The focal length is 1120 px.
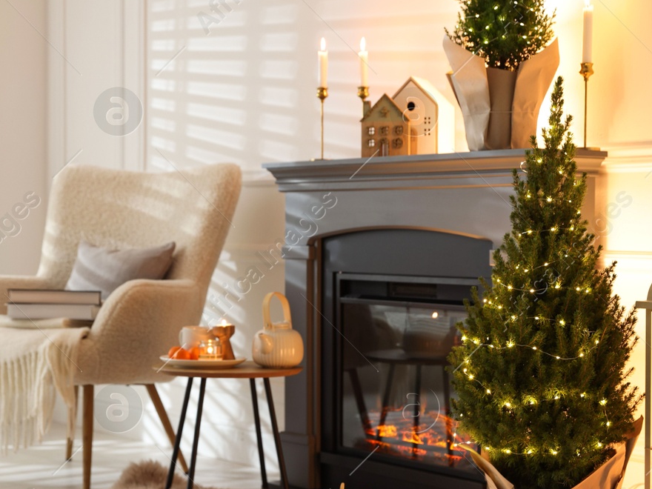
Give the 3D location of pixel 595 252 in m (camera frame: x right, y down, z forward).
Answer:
(0.62, 0.02, 2.63)

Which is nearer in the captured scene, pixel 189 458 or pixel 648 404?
pixel 648 404

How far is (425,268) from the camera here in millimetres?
3252

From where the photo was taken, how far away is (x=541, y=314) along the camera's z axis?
2555 mm

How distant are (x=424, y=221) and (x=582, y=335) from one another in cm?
76

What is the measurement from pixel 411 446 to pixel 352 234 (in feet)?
2.21

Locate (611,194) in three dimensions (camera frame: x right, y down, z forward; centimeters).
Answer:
(75, -13, 301)

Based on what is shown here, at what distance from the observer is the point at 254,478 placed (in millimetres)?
3887

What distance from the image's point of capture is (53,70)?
525cm

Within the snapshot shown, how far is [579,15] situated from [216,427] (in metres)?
2.12

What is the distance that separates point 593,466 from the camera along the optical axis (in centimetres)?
260

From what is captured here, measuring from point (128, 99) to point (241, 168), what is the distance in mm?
860

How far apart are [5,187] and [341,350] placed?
2.34 metres

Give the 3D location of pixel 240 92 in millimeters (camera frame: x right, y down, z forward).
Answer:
(-325, -577, 4240)

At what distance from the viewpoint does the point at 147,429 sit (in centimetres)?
462

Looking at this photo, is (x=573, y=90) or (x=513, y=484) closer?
(x=513, y=484)

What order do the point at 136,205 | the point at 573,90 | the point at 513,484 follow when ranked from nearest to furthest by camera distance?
the point at 513,484, the point at 573,90, the point at 136,205

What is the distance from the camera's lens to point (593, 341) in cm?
256

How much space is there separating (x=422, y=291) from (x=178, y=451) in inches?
35.1

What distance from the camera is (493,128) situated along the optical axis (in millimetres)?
3060

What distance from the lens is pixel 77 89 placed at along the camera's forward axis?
511cm

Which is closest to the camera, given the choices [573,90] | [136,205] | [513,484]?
[513,484]

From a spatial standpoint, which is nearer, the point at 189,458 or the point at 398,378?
the point at 398,378
